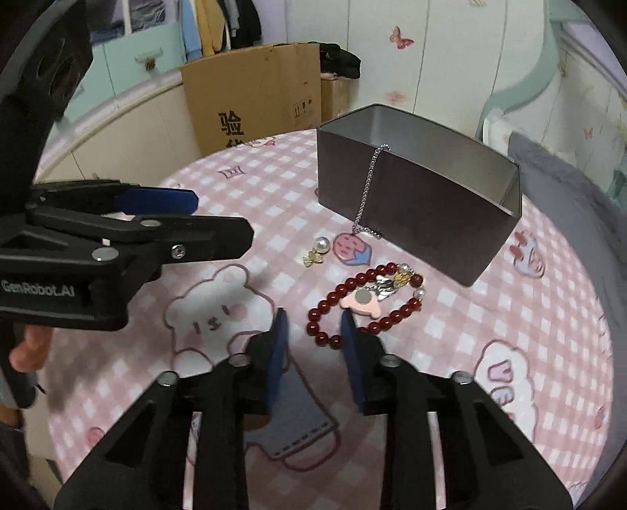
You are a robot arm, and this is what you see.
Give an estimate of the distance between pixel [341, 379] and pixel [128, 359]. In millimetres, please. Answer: roughly 135 mm
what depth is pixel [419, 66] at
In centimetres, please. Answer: roughly 85.0 cm
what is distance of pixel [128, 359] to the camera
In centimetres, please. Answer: roughly 11.3 cm
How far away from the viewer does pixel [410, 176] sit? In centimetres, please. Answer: roughly 12.6 cm
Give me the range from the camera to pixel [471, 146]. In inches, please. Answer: roughly 6.1 in
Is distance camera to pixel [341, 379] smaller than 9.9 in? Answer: yes
